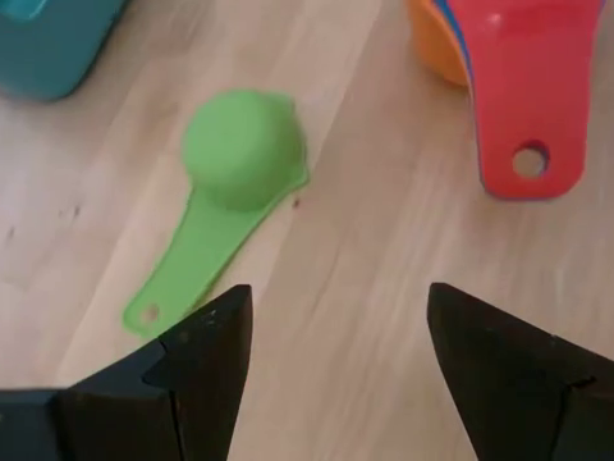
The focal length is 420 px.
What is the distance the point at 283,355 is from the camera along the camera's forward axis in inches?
7.11

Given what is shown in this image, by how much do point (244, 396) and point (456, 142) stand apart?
146mm

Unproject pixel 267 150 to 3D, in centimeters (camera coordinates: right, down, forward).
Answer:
(-1.8, -3.7, 19.1)

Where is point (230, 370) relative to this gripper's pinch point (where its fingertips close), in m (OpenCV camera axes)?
(-0.025, 0.008, -0.026)

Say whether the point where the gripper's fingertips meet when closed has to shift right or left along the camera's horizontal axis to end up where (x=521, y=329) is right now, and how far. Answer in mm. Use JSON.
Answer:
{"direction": "right", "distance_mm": 31}

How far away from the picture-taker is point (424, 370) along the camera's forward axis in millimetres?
162

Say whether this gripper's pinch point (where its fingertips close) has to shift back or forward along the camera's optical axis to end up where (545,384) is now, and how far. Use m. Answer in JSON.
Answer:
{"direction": "back", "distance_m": 0.047}

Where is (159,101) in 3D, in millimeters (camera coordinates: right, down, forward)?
(-89, -78, 250)

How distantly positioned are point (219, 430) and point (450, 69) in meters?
0.167

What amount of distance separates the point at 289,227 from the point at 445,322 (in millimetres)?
113

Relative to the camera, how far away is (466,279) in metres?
0.168

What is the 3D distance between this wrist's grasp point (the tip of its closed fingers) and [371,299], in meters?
0.070

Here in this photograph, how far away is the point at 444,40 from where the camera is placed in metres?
0.166

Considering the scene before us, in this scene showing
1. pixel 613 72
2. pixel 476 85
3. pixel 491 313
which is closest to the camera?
pixel 491 313

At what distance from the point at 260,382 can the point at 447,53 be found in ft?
0.526

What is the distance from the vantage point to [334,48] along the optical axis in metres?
0.223

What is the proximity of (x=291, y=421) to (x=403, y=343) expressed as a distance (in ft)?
0.187

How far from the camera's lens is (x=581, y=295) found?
154 mm

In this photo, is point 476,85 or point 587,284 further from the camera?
point 587,284

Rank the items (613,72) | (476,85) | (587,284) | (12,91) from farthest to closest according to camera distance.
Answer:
1. (12,91)
2. (613,72)
3. (587,284)
4. (476,85)

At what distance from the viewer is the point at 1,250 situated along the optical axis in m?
0.252

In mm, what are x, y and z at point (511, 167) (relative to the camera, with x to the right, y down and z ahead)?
(65, -20, 131)

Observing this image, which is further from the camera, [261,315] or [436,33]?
[261,315]

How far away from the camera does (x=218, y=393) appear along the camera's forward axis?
0.076m

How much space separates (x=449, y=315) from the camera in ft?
0.306

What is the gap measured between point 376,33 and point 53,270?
0.222 metres

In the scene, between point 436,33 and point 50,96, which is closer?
point 436,33
